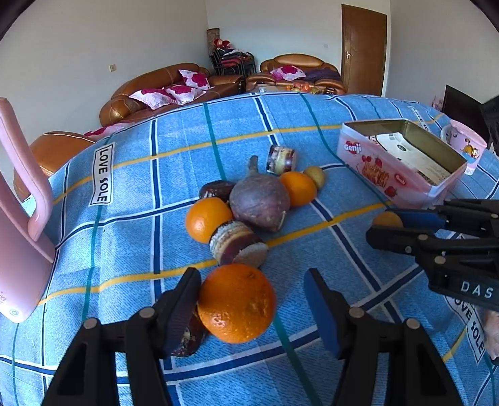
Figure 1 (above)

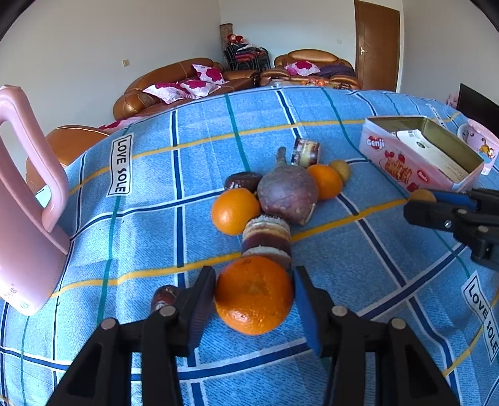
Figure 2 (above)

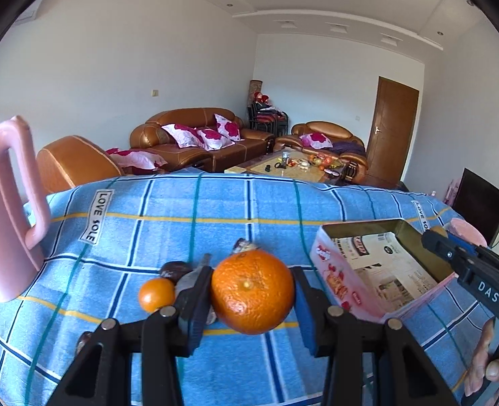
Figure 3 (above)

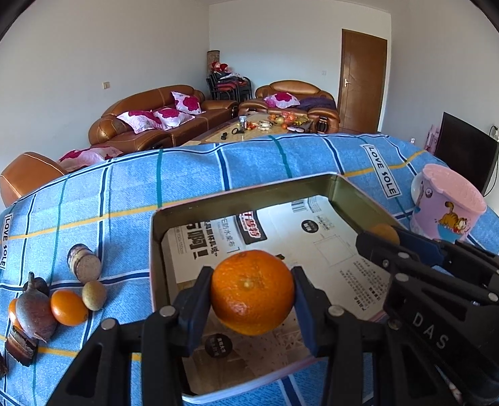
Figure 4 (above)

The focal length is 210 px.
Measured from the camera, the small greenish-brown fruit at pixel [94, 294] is 125 mm away.
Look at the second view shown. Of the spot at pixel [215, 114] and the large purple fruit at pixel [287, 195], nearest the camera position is the large purple fruit at pixel [287, 195].
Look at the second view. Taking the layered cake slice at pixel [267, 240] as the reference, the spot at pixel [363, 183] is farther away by 72 mm.
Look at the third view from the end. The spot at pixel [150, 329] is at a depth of 61 mm.
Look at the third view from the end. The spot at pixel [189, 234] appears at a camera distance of 172 mm.
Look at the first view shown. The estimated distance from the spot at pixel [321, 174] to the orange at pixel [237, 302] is 158 mm.
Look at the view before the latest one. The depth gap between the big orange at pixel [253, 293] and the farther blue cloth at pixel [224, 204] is 209 mm.
